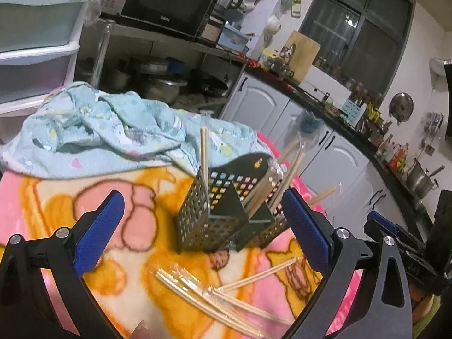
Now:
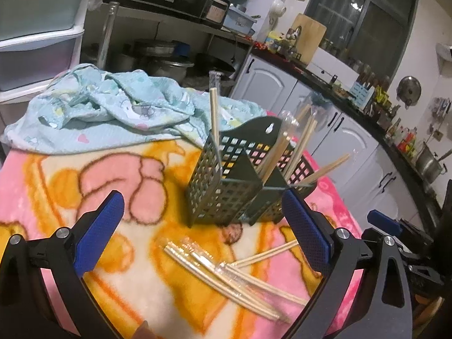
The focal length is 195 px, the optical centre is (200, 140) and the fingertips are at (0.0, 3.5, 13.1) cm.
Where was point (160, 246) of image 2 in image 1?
[151, 272]
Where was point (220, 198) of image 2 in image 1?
[208, 230]
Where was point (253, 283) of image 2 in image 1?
[238, 306]
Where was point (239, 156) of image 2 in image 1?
[227, 188]
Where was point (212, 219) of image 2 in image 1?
[200, 247]
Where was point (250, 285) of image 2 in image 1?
[235, 307]
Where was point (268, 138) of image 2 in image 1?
[256, 172]
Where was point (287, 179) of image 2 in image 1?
[273, 209]
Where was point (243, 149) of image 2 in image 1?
[231, 182]
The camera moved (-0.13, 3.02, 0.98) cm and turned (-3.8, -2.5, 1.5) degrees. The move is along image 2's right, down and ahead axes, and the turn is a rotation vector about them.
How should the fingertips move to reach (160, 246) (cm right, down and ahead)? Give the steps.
Same point in image 1: (151, 272)
Lens distortion: too large to triangulate
Depth by eye ≈ 22.0 cm
Right of the camera ≈ -5.1 cm
Down from the camera ≈ 13.6 cm
From the fingertips = (right, down, depth) − fingertips = (-5.1, 13.6, 22.0) − (0.0, 3.5, 13.1) = (-5.1, 10.1, 8.9) cm
Would closing now pinch that exact spot? no
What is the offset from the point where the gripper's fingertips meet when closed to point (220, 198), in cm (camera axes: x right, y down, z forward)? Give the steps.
Same point in image 1: (208, 230)
Lens distortion: too large to triangulate
Depth by eye ≈ 23.0 cm
Right of the camera ≈ 2.5 cm
Down from the camera ≈ 7.0 cm
From the fingertips = (right, down, depth) − fingertips = (2.5, 7.0, 23.0) − (0.0, 3.5, 13.1) = (2.5, 3.5, 9.9) cm
Would closing now pinch that exact spot? no
